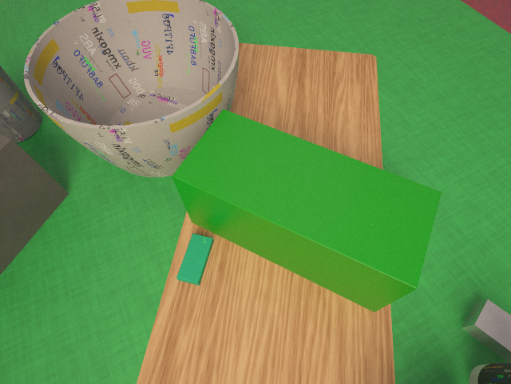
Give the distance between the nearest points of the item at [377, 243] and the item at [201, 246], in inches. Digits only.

0.3

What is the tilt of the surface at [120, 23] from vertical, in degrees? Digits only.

8

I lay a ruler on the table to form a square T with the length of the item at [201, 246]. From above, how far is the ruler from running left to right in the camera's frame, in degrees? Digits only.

14

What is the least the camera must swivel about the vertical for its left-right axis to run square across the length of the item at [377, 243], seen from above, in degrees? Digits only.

62

